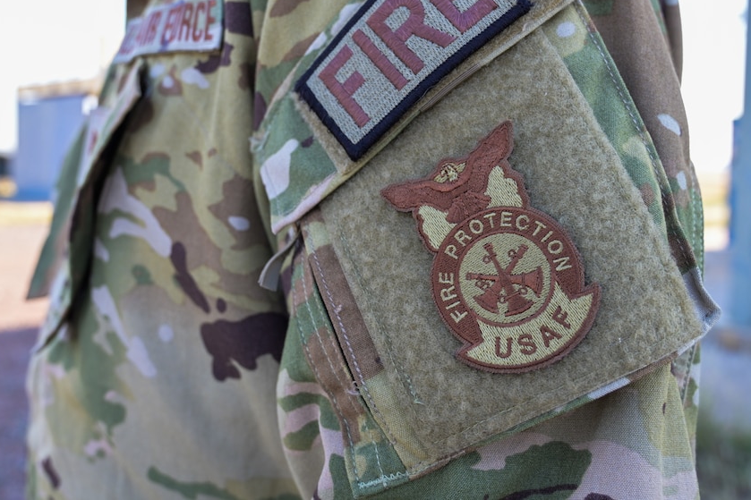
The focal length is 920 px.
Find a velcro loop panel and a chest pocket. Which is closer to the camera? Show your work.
Velcro loop panel: at (555, 190), depth ~ 28.4 cm
Chest pocket: at (81, 199), depth ~ 46.1 cm
Compare the depths: 28.4 < 46.1
Closer: velcro loop panel
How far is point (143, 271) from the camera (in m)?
0.438
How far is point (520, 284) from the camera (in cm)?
28.2
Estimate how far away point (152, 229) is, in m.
0.432
